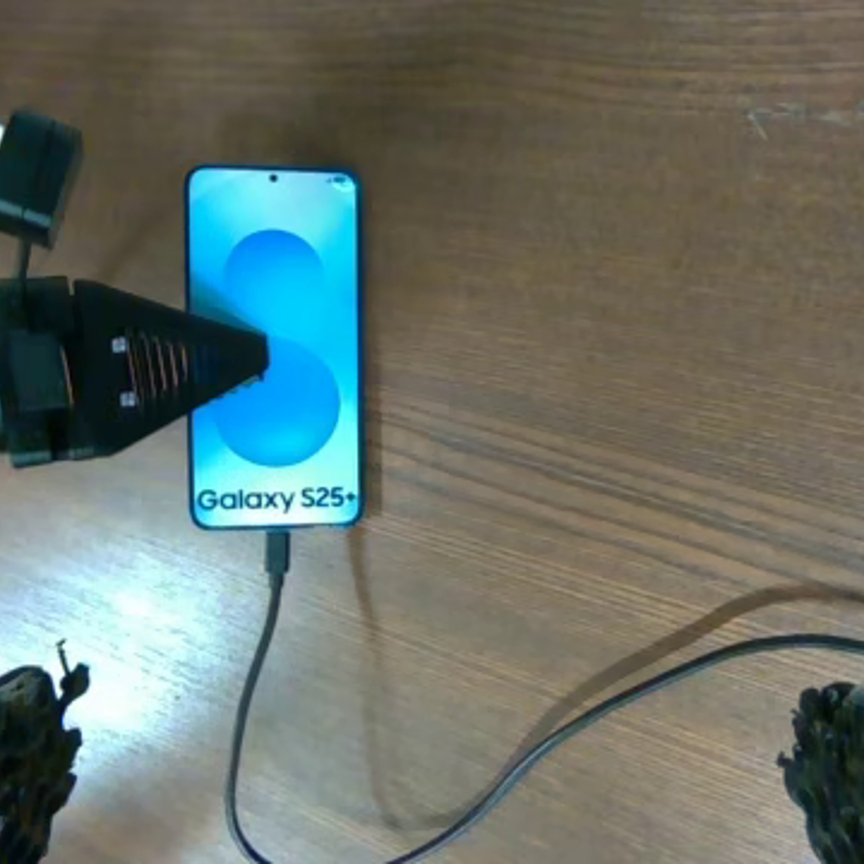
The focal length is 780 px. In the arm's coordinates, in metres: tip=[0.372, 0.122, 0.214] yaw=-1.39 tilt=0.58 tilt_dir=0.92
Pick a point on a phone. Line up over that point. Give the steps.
Phone: pixel (274, 277)
Spot straight below the gripper: (681, 520)
Offset right in the picture ≈ -0.170 m
Offset up in the picture ≈ 0.100 m
Picture right, in the arm's axes = (cos(yaw), sin(yaw)) = (cos(-1.39), sin(-1.39)) = (0.180, -0.984)
Picture up, in the arm's axes = (-sin(yaw), cos(yaw)) = (0.984, 0.180)
Move = offset right · picture right + offset up · picture up = -0.170 · (0.180, -0.984) + 0.100 · (0.984, 0.180) = (0.068, 0.185) m
New position = tip + move = (0.372, 0.122) + (0.068, 0.185) = (0.440, 0.307) m
Length of the move = √(0.068² + 0.185²) = 0.197 m
Lined up before the move (within 0.02 m)? 0.197 ≥ 0.02, so no
